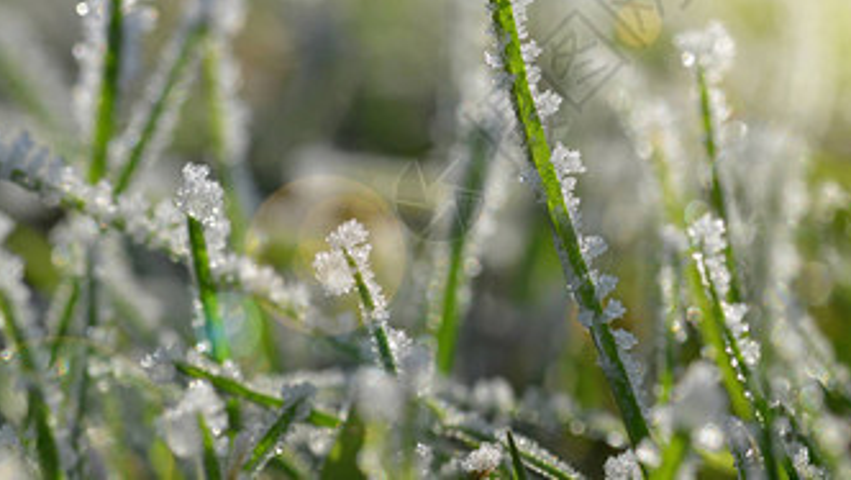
From where the picture was taken, the green grass blade at x=460, y=242 is about 20.7 cm away.
Along the camera's viewing axis, the blade of grass leaning at x=524, y=85 is 15.9 cm out.
